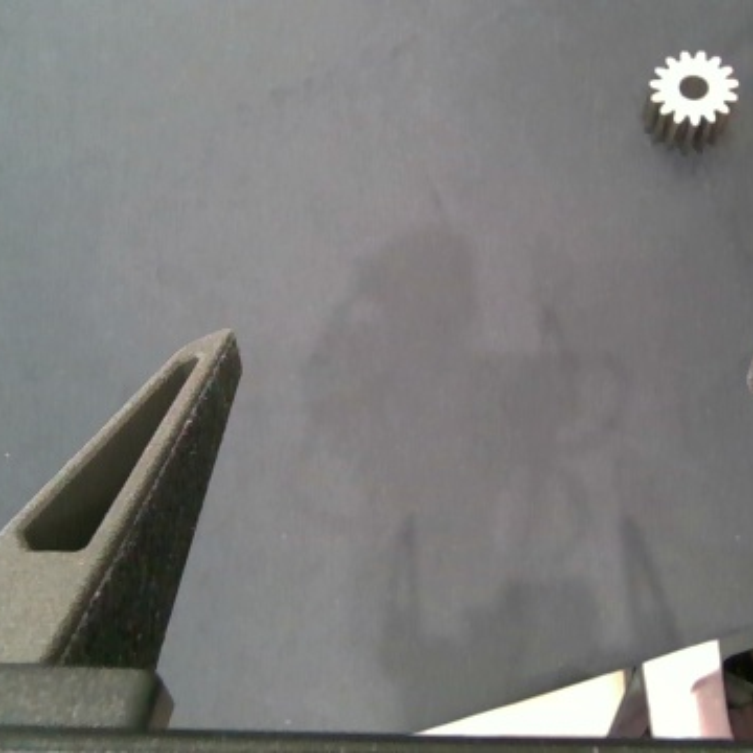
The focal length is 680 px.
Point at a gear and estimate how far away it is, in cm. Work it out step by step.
Location: (693, 97)
Edge pixels: (652, 84), (728, 114)
Size in pixels = sqrt((728 - 652)^2 + (114 - 84)^2) = 82 px
True size ≈ 4.0 cm
Depth = focal length * true size / size in pixels = 680 * 4.0 / 82 = 33.2 cm
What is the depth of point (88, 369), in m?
0.362
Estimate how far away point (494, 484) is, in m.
0.327
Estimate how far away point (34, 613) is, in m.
0.068
